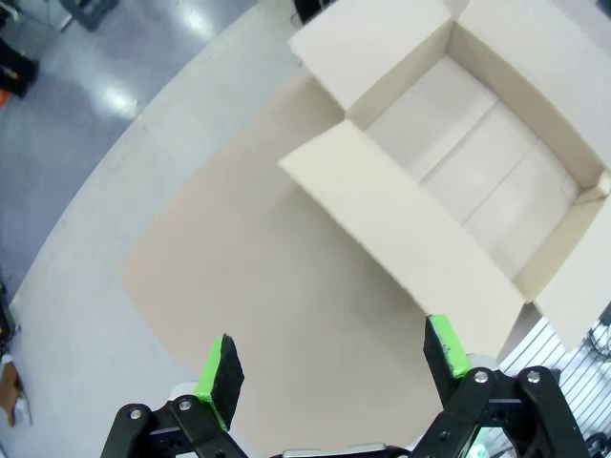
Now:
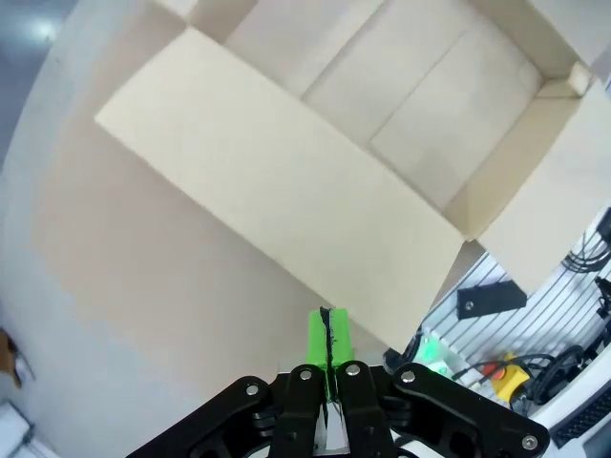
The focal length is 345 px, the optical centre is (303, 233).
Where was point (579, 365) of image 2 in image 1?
[603, 452]
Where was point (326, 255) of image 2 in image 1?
[439, 288]
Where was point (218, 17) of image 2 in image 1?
[360, 116]
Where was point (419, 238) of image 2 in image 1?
[497, 291]
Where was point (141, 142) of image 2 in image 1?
[318, 184]
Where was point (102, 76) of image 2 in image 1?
[244, 140]
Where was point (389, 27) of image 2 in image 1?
[475, 146]
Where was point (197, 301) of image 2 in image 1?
[287, 347]
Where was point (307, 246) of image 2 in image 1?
[428, 280]
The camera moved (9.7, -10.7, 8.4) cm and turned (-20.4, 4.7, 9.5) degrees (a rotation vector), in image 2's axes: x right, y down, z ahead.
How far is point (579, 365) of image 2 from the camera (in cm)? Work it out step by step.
In image 1: (603, 452)
Lens distortion: too large to triangulate
Estimated depth ≈ 58.4 cm
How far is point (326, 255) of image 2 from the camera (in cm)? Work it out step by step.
In image 1: (439, 288)
Lens distortion: too large to triangulate
Estimated depth ≈ 27.2 cm
